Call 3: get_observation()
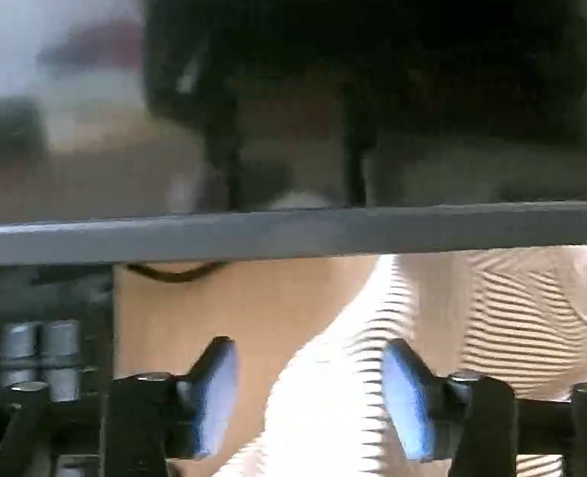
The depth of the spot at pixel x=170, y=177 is 18.2 cm.
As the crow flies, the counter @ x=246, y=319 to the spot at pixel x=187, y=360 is 3.8 cm.
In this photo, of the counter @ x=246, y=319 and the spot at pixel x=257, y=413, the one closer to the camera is the spot at pixel x=257, y=413.
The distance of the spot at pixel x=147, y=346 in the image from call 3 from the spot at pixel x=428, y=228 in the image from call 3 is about 15.3 cm.
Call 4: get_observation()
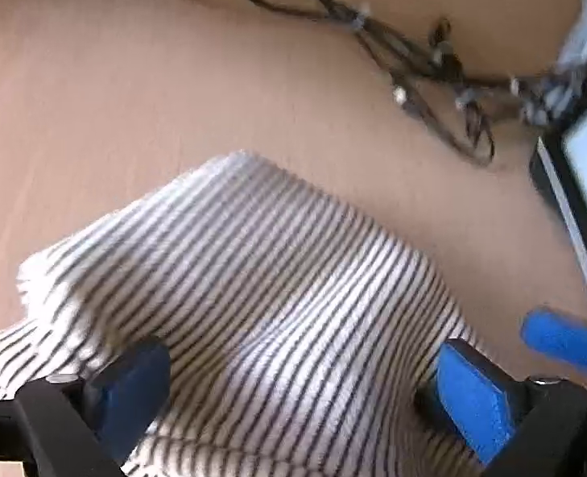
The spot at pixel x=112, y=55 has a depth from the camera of 31.9 cm.
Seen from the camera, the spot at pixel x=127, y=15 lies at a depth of 34.7 cm.
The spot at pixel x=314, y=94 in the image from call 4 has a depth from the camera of 38.9 cm.
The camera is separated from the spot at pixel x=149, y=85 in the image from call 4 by 31.7 cm.
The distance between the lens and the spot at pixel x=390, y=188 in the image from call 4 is 36.8 cm.
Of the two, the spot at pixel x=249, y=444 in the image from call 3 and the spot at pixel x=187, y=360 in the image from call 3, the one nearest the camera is the spot at pixel x=249, y=444 in the image from call 3.
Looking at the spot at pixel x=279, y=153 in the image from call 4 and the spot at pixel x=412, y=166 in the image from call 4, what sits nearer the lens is the spot at pixel x=279, y=153 in the image from call 4.
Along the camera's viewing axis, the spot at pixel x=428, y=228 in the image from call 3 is 19.7 cm out.
